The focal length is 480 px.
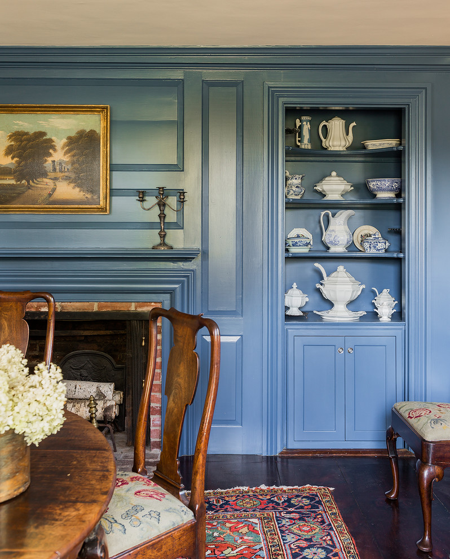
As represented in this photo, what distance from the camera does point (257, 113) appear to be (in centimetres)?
319

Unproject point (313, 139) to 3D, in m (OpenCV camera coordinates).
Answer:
(0.68, -1.08, 3.67)

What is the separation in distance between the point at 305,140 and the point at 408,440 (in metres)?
2.18

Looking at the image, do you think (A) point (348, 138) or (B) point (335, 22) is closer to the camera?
(B) point (335, 22)

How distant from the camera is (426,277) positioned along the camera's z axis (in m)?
3.22

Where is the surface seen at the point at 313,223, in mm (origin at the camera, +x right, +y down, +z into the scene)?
(684, -435, 3688)

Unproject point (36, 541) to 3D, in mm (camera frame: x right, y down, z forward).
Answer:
(-374, 520, 945)

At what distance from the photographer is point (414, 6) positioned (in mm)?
2584

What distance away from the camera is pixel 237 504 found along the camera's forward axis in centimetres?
252

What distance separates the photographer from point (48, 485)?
3.83 feet

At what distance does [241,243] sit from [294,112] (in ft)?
3.84

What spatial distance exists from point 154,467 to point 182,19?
2.71 metres

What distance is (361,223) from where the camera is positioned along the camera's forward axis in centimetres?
368

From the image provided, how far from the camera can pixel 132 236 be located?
3.22 meters

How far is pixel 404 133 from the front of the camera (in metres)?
3.29

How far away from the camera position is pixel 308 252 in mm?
3334

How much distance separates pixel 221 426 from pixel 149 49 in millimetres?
2535

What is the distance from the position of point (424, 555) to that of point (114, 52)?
330 cm

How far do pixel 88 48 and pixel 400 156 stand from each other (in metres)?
2.32
